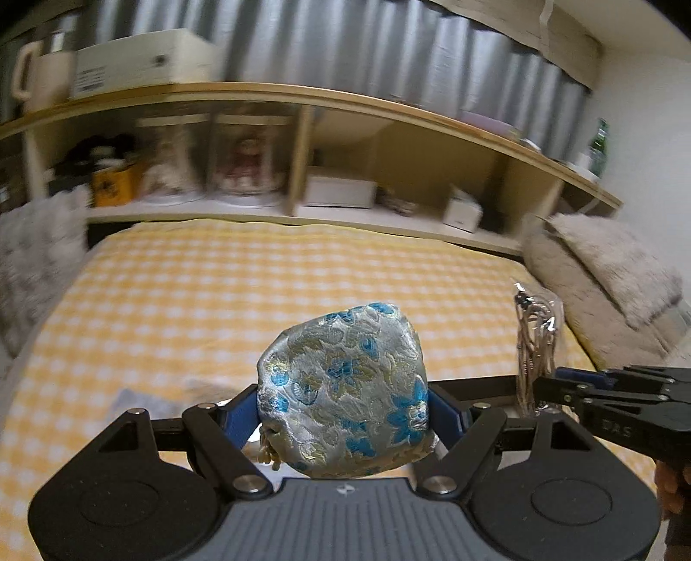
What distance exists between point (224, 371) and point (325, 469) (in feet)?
0.936

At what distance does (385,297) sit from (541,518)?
0.519m

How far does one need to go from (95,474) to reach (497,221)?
104.6cm

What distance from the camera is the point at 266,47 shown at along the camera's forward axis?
0.625m

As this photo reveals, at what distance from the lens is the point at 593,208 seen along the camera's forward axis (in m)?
0.788

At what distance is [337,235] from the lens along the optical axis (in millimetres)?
665

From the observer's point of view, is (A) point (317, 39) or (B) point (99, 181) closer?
(B) point (99, 181)

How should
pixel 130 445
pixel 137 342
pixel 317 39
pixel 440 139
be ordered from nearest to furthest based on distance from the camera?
pixel 130 445 → pixel 137 342 → pixel 317 39 → pixel 440 139

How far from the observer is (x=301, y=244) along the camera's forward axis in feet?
2.052

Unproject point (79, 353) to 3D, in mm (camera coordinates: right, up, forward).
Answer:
(-345, -50, 310)

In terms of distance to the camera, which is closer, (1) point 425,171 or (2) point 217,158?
(2) point 217,158

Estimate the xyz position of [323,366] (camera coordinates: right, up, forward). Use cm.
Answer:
(-0.9, -2.1, 13.0)

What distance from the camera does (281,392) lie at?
5.03 inches

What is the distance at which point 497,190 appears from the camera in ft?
3.124

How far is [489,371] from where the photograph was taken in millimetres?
464

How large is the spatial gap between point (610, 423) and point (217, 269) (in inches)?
21.49

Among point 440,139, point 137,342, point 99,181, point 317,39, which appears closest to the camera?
point 137,342

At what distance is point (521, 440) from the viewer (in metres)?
0.085

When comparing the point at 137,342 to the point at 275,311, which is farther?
the point at 275,311

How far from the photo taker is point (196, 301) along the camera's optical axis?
0.443 metres

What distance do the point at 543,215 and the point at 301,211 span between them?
0.671 m

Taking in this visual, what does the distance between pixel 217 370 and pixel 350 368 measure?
0.291 m

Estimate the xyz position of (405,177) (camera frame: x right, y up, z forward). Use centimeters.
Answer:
(17.8, 41.0, 88.6)
